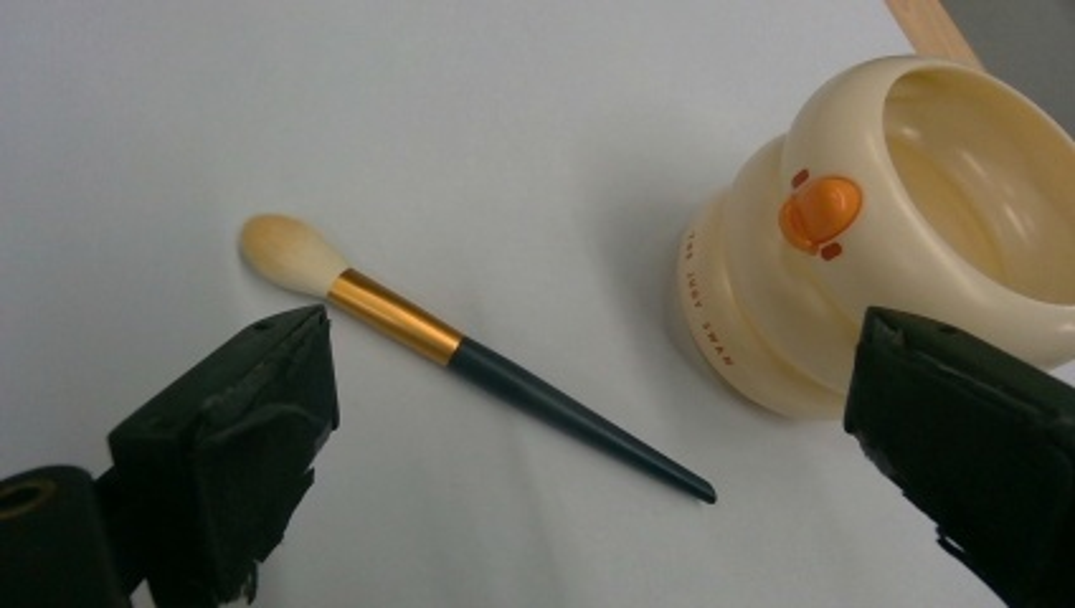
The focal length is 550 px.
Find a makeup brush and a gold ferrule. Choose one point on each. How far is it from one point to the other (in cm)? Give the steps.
Makeup brush: at (290, 254), depth: about 17.9 cm
Gold ferrule: at (361, 295), depth: about 18.3 cm
Gap in the image plane: about 2.6 cm
Depth gap = 18.3 - 17.9 = 0.4 cm
Distance = sqrt(gap in the image plane^2 + depth gap^2) = sqrt(2.6^2 + 0.4^2) = 2.6 cm
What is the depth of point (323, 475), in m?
0.17
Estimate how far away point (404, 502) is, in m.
0.17
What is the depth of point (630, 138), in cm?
25.4
